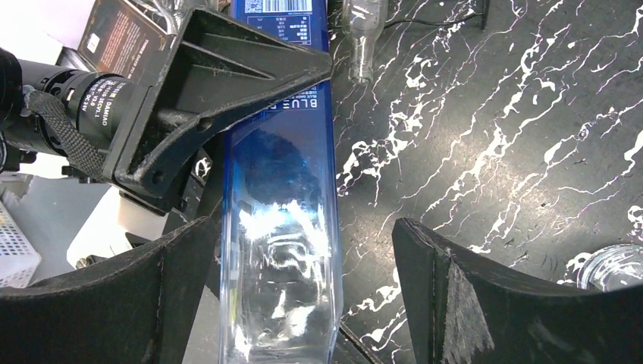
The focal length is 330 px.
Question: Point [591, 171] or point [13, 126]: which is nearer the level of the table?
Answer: point [591, 171]

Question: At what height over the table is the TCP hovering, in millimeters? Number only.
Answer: 306

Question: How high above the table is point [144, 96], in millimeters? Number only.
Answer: 329

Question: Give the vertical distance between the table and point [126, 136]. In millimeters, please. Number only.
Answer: 336

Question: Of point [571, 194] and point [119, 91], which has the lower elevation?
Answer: point [571, 194]

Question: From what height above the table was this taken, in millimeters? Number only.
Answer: 443

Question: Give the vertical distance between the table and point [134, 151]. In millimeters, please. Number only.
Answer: 338

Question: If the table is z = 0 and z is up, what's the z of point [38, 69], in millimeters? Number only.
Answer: 322

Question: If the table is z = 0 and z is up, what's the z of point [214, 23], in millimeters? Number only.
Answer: 300

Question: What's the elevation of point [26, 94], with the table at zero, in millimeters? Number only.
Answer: 332

